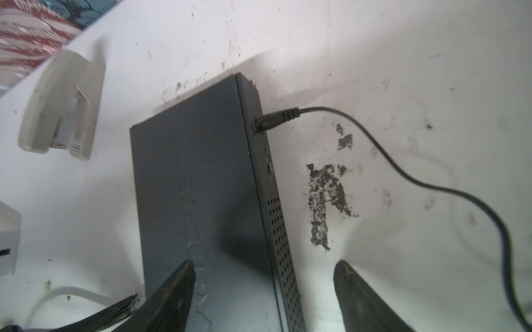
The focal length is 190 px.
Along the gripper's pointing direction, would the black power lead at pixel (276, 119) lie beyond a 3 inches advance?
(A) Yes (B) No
B
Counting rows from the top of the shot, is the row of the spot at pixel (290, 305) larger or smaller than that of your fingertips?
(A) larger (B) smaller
A
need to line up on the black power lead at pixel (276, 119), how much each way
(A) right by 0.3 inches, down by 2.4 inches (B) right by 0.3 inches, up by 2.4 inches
B
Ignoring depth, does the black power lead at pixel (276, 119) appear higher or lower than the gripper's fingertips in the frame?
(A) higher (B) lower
A
